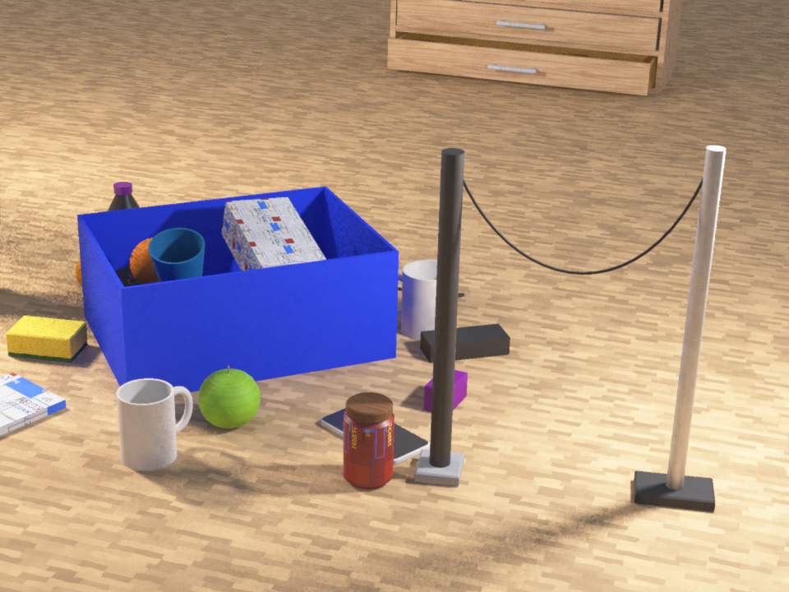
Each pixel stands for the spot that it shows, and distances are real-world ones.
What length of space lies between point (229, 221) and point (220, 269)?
0.156 m

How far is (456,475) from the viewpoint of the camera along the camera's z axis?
1.683m

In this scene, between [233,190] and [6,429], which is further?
[233,190]

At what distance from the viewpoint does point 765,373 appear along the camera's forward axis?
6.544ft

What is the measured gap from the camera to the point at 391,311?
6.493ft

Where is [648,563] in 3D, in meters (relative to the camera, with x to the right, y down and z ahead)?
(0.289, 0.304, 1.546)

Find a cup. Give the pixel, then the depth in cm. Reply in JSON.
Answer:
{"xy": [177, 254], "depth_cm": 195.5}

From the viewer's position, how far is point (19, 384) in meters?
1.883

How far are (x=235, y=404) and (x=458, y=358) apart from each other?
390mm

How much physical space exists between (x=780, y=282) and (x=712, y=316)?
20.7 centimetres

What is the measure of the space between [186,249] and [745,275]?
3.227 ft

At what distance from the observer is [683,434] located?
64.30 inches

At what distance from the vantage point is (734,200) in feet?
8.837

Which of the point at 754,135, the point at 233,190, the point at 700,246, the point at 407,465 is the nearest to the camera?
the point at 700,246

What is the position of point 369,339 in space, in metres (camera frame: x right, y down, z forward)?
(-0.037, 0.063, 1.982)

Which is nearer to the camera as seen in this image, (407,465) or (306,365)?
(407,465)

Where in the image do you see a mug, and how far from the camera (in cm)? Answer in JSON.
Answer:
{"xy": [149, 423], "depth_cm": 168.0}

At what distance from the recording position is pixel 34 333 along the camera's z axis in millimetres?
1973

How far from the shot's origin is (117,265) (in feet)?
6.894
